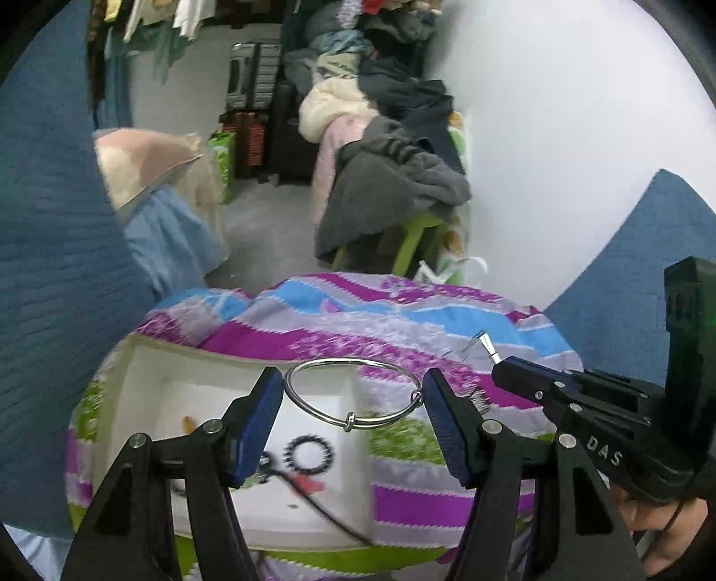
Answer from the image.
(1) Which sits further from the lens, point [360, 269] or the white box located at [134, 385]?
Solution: Point [360, 269].
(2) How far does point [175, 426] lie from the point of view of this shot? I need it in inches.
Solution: Approximately 10.2 in.
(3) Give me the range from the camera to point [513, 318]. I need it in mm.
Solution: Approximately 497 mm.
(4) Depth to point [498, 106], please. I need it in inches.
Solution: Approximately 25.6 in.
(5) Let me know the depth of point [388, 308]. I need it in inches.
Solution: Approximately 18.6 in.
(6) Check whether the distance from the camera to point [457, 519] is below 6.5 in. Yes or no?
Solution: No.
